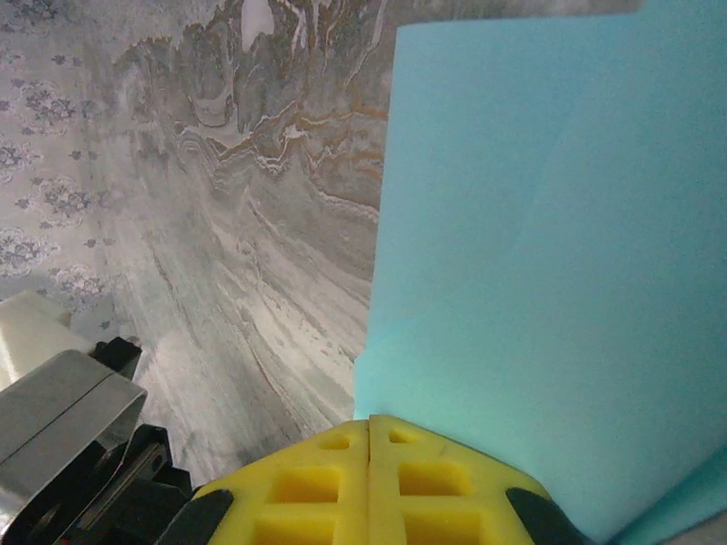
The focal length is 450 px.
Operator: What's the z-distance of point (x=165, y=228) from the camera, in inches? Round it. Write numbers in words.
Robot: ten inches
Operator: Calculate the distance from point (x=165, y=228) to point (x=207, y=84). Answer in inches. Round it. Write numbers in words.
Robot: five inches
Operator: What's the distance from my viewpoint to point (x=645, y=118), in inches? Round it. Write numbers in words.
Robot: two inches
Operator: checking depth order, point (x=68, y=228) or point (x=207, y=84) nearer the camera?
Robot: point (x=207, y=84)
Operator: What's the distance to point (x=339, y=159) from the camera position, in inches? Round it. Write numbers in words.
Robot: four inches
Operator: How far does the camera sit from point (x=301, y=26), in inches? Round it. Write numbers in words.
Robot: four inches
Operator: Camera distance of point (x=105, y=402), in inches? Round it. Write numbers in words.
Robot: four inches
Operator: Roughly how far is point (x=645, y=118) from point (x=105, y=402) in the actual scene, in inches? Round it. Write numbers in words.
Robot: five inches
